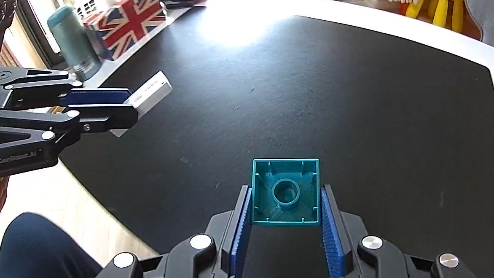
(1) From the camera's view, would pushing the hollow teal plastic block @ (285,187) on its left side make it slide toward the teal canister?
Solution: No
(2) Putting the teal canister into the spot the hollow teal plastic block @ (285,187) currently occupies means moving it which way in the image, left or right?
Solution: Right
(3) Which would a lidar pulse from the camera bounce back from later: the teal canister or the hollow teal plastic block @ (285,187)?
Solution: The teal canister
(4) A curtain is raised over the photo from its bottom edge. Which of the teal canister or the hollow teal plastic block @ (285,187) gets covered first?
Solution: The hollow teal plastic block
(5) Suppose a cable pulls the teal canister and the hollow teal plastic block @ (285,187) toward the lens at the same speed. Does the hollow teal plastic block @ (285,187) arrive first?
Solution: Yes
